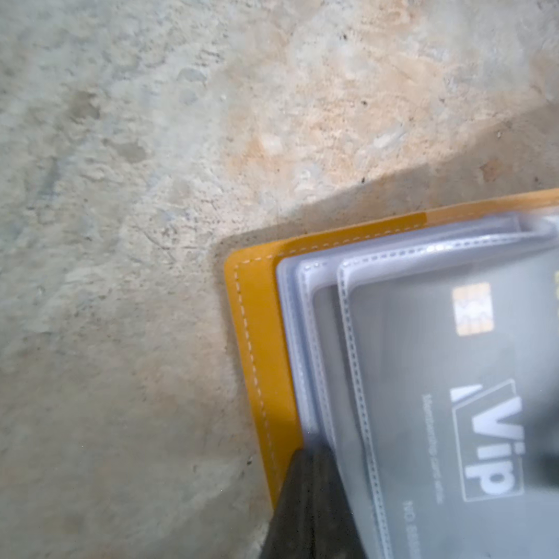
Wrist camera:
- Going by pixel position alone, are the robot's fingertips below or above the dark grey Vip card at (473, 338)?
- Below
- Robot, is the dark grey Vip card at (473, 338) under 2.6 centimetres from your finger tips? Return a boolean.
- False
